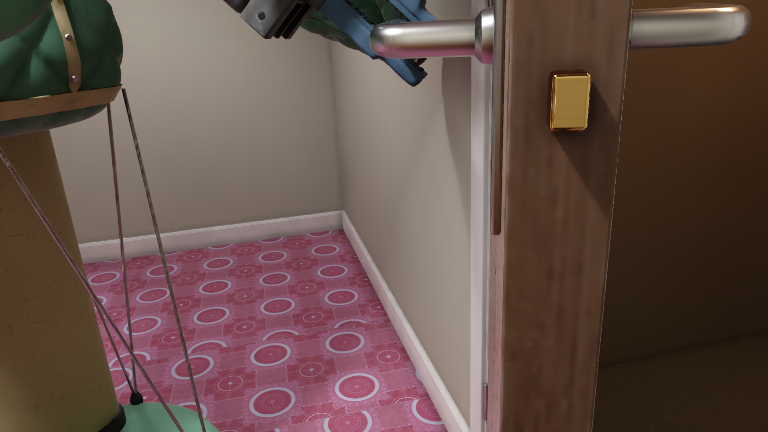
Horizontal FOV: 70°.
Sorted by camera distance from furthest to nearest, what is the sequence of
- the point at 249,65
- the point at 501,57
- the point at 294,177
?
1. the point at 294,177
2. the point at 249,65
3. the point at 501,57

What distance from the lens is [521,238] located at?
216 millimetres

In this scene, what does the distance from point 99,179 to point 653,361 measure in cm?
239.4

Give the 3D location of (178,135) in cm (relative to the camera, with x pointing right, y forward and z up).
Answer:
(-96.2, 256.8, 37.7)

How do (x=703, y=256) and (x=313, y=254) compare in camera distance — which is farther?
(x=313, y=254)

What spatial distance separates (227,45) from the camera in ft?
8.190

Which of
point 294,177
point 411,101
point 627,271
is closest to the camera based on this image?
point 411,101

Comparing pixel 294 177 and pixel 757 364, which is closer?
pixel 757 364

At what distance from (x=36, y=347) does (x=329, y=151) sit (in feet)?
6.181

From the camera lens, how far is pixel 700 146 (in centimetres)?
150.5

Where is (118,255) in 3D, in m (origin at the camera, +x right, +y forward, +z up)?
(-1.288, 2.662, -0.192)

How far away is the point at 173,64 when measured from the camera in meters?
2.467

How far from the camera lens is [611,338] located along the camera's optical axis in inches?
64.90

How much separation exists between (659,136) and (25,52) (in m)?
1.415

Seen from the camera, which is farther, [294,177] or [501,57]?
[294,177]

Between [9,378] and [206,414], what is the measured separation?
2.185ft

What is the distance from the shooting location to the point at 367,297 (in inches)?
85.40

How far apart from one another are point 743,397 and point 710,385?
0.082m

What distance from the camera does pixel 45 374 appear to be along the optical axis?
3.371 ft

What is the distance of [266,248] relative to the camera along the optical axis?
2.700 m

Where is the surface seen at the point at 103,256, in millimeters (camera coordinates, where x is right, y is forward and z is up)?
(-1353, 2646, -195)

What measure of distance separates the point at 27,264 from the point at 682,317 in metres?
1.726

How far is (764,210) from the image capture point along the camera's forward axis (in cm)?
163.5
